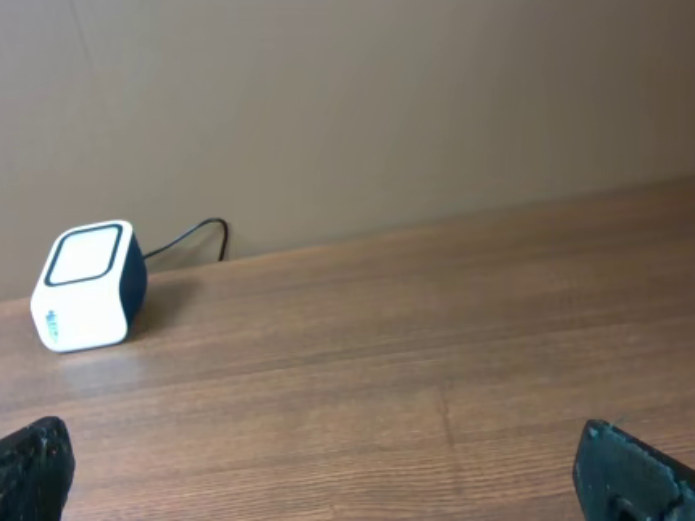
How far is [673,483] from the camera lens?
0.238 feet

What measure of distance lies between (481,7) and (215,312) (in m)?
0.416

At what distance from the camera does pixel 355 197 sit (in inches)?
24.56

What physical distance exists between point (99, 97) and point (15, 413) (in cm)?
33.0

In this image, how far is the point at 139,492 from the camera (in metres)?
0.334

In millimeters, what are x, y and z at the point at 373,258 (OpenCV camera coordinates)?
(28, -2, 579)

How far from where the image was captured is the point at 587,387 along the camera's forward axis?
14.14 inches

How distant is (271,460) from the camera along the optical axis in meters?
0.343

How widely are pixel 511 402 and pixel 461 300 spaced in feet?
0.443

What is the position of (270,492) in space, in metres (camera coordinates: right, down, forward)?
(-0.048, 0.142, 0.319)

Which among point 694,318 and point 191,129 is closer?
point 694,318

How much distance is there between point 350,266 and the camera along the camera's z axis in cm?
57.2

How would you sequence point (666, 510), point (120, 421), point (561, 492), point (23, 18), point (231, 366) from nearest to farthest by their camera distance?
1. point (666, 510)
2. point (561, 492)
3. point (120, 421)
4. point (231, 366)
5. point (23, 18)

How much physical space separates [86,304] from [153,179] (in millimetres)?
179

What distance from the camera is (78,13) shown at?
51.2cm

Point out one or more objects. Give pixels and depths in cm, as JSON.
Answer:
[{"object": "scanner", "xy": [87, 286], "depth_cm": 48.6}]

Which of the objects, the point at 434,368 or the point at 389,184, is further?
the point at 389,184

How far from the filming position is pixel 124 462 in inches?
14.21
